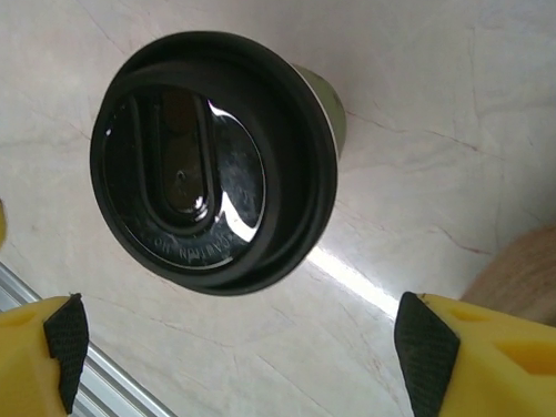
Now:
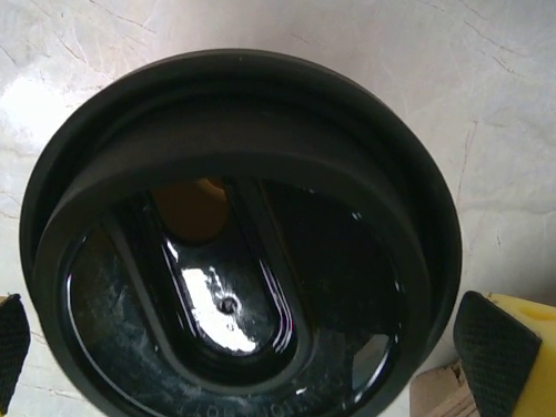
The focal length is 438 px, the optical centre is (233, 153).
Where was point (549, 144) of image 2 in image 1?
[555, 35]
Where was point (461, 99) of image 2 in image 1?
[453, 11]
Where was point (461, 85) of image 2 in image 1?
out of view
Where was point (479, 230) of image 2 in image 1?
[506, 132]
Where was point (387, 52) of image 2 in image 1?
out of view
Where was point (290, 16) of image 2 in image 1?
out of view
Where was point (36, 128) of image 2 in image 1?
hidden
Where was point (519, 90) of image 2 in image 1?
out of view
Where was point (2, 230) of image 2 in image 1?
hidden
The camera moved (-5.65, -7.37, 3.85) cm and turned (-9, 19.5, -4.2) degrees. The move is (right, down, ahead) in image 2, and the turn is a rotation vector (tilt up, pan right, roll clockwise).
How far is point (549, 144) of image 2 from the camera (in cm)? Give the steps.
In image 1: (555, 35)
Lens distortion: small
With the camera's turn undone = (555, 35) rotated by (9, -19.5, 4.2) degrees = (383, 0)
Shift in x = 383 − 549 = -166 px
Pixels from centre = 383 − 233 = 150 px
Depth = (focal length × move right − pixels from centre × move ahead) ÷ shift = (438 × (-5.65) − 150 × 3.85) ÷ (-166) = (-2474.7 − 577.5) ÷ (-166) = -3052.2 ÷ (-166) = 18.4 cm
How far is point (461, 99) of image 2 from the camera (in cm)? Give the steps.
In image 1: (453, 11)
Lens distortion: small
With the camera's turn undone = (453, 11) rotated by (9, -19.5, 4.2) degrees = (307, -39)
Shift in x = 307 − 461 = -154 px
Pixels from centre = 307 − 233 = 74 px
Depth = (focal length × move right − pixels from centre × move ahead) ÷ shift = (438 × (-5.65) − 74 × 3.85) ÷ (-154) = (-2474.7 − 284.9) ÷ (-154) = -2759.6 ÷ (-154) = 17.9 cm
